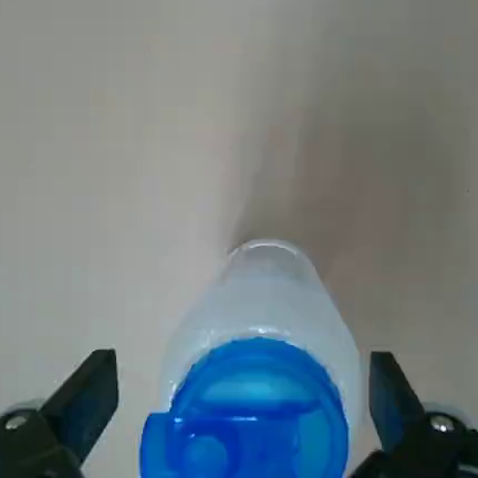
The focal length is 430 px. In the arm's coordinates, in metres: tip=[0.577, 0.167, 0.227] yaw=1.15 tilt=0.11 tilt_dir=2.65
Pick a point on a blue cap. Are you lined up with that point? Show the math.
Blue cap: at (246, 413)
Spot straight below the gripper: (245, 357)
Error right in the image ≈ 0.001 m
Error up in the image ≈ -0.009 m
Image right, in the arm's axes = (cos(yaw), sin(yaw)) = (cos(1.15), sin(1.15)) = (0.408, 0.913)
Image up, in the arm's axes = (-sin(yaw), cos(yaw)) = (-0.913, 0.408)
Move = error right × image right + error up × image up = 0.001 × (0.408, 0.913) + (-0.009) × (-0.913, 0.408) = (0.009, -0.003) m
Target = tip + move = (0.577, 0.167) + (0.009, -0.003) = (0.586, 0.164) m
Length of the move = √(0.009² + (-0.003)²) = 0.009 m
Lined up (within 0.02 m)? 0.009 < 0.02, so yes
